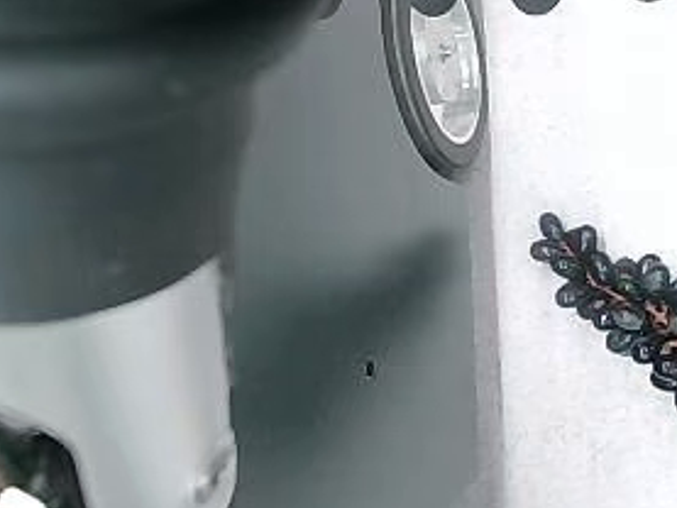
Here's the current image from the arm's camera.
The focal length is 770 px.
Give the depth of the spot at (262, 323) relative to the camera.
36.9 centimeters
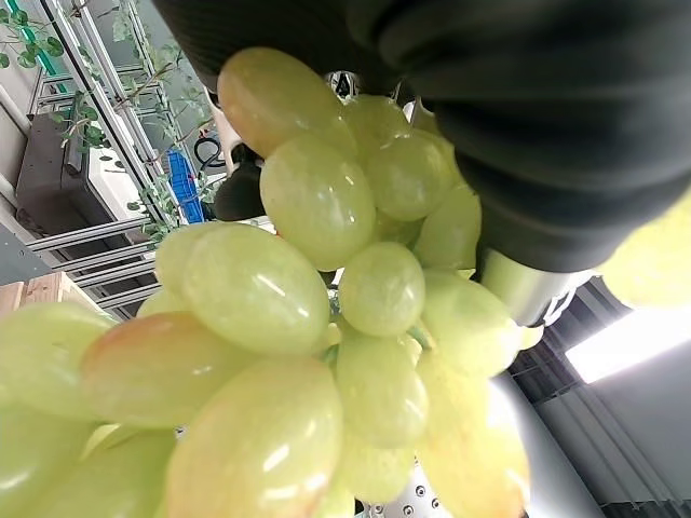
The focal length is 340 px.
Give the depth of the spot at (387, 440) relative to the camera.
7.2 centimeters
